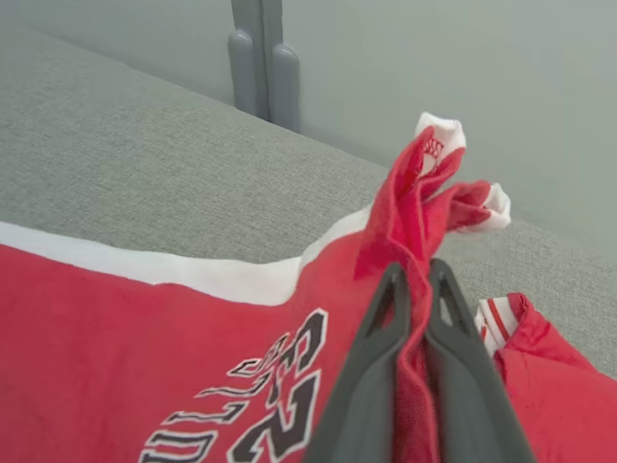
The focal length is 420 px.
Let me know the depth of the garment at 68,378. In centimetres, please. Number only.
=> 20.8
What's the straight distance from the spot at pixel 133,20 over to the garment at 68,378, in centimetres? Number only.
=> 64.7
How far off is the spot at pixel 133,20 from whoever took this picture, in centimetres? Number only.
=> 70.4
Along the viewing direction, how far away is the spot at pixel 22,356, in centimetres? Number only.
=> 21.1
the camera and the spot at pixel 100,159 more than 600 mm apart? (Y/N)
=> N
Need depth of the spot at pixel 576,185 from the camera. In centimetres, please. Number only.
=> 56.6
